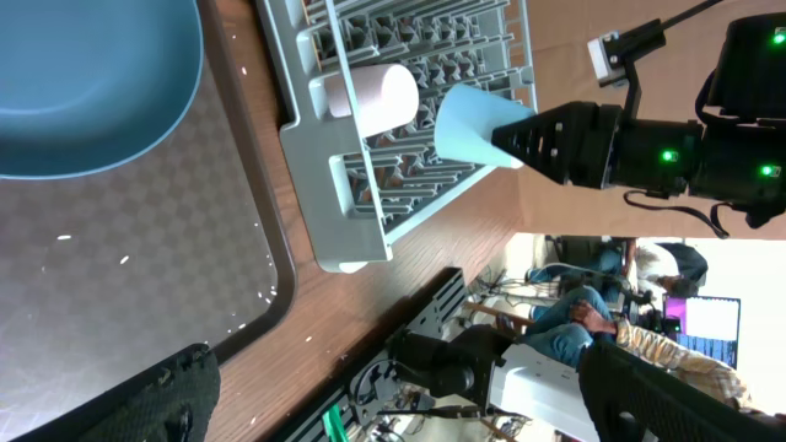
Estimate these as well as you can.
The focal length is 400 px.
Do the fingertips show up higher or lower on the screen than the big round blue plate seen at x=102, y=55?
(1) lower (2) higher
1
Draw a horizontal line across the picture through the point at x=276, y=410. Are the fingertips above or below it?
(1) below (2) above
2
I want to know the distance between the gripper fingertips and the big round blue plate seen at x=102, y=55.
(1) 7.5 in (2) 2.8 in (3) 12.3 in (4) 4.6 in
3
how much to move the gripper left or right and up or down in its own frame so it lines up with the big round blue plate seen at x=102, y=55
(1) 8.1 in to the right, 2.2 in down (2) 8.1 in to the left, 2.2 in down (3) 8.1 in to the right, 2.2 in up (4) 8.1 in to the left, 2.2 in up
4
